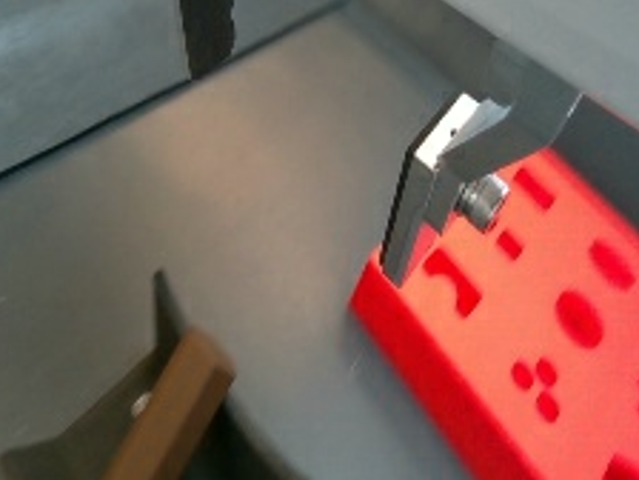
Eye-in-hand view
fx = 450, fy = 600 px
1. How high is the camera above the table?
Roughly 0.291 meters
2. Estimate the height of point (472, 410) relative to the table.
Roughly 0.039 meters
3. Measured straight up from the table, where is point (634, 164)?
Roughly 0.054 meters
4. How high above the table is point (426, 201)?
Roughly 0.216 meters
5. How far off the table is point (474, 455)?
Roughly 0.016 meters
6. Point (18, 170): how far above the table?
Roughly 0.000 meters
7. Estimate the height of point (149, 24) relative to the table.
Roughly 0.039 meters
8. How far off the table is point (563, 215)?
Roughly 0.049 meters
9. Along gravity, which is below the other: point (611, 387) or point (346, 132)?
Point (346, 132)
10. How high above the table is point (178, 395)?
Roughly 0.077 meters
